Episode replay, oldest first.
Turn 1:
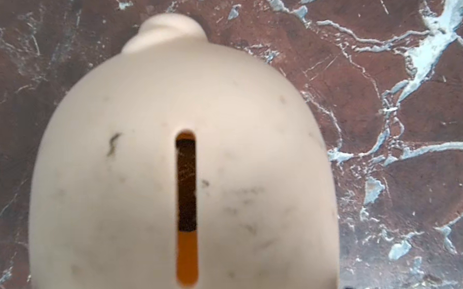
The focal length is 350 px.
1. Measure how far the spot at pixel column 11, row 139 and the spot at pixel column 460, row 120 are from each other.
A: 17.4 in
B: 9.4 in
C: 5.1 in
B
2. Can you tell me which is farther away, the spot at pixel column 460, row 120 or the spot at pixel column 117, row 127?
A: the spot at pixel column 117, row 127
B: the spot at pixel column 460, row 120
B
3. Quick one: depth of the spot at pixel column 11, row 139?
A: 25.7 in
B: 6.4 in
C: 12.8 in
B
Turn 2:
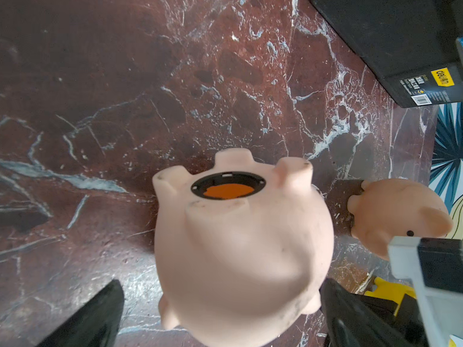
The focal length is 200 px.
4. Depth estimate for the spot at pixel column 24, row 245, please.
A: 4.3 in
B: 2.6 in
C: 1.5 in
A
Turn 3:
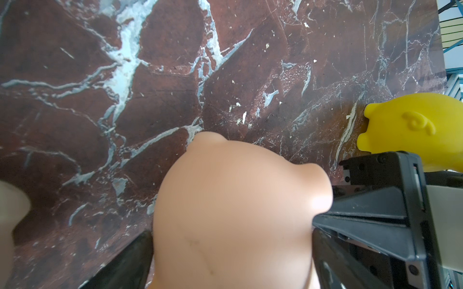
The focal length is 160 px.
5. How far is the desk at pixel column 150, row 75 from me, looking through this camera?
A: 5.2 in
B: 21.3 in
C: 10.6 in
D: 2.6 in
A
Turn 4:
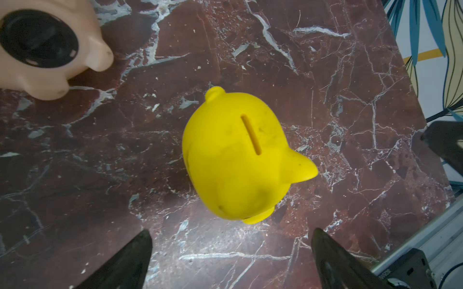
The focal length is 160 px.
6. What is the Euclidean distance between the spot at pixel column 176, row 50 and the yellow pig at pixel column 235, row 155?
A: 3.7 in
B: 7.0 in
B
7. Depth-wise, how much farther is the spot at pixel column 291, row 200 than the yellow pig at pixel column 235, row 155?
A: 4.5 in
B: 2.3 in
A
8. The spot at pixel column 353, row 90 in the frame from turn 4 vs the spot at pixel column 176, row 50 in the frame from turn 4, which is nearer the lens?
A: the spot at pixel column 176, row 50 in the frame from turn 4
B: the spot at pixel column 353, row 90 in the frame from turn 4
A
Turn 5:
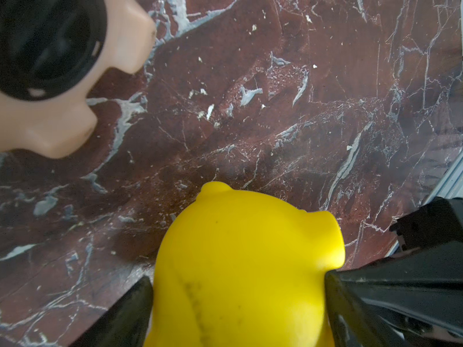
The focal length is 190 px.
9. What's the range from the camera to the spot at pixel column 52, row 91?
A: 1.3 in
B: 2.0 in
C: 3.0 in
C
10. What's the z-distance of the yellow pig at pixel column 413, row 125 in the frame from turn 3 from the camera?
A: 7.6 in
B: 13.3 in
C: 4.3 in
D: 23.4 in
A
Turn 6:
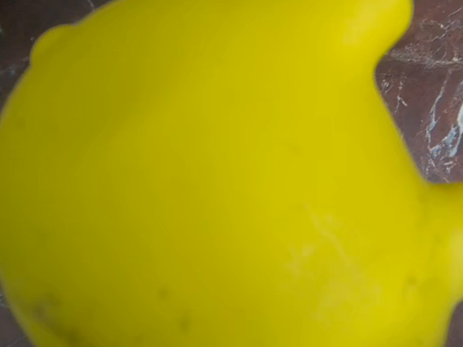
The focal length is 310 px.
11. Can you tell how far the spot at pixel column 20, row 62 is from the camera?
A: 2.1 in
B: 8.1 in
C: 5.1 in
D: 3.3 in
C
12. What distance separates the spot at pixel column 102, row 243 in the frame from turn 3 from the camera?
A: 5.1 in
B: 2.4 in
A
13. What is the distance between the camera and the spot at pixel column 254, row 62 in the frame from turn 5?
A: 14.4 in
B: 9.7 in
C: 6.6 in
C
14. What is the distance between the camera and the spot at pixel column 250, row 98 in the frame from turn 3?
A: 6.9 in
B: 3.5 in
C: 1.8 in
A
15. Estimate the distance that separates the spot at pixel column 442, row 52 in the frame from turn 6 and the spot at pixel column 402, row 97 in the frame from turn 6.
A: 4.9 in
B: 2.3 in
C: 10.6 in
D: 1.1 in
D
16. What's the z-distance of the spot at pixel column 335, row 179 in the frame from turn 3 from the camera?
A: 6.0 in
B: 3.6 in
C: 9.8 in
C
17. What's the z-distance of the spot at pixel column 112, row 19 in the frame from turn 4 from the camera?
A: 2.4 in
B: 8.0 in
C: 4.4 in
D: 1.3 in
B
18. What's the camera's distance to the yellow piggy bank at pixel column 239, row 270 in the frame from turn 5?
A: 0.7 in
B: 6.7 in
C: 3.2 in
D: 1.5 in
C
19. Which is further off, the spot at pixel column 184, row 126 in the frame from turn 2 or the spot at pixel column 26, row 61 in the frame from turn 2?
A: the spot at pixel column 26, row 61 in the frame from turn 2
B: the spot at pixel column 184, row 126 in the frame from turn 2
B
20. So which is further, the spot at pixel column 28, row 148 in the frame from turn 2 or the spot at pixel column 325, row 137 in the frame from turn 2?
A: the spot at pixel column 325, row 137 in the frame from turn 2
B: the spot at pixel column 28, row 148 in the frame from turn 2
A
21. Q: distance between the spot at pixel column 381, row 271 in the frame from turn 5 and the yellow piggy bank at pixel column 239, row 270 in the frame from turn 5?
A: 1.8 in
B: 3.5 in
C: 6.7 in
B
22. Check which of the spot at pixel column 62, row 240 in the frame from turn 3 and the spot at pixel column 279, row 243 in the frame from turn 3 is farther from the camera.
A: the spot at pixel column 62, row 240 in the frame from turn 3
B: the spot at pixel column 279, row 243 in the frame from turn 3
A
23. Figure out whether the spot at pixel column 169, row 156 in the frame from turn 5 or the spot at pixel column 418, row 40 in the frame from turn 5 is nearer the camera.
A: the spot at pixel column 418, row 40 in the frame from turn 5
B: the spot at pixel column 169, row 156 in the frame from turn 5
B
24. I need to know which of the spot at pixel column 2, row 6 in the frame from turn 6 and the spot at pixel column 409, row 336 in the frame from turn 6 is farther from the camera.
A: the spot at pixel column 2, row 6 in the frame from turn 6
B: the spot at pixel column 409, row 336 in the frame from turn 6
A
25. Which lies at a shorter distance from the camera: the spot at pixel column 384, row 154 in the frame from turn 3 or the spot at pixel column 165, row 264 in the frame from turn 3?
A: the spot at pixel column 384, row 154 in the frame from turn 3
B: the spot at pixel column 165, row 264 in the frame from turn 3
B
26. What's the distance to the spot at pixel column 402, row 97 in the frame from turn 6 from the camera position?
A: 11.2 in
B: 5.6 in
B
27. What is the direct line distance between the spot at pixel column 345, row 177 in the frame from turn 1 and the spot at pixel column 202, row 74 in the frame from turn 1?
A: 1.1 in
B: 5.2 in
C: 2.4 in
B
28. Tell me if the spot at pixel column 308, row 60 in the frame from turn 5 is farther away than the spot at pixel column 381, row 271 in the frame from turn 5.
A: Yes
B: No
A
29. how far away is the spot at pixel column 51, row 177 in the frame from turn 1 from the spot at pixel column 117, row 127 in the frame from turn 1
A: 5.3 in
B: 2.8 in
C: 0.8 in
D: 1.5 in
C
